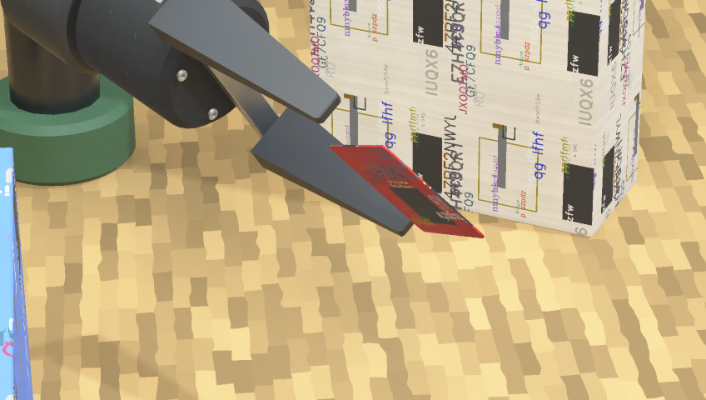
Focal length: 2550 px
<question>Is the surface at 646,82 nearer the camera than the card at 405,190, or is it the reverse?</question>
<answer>It looks like the card at 405,190 is nearer.</answer>
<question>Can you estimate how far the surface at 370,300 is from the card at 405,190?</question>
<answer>Estimated: 0.22 metres.</answer>
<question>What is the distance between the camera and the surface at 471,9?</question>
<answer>Estimated at 1.25 metres.</answer>
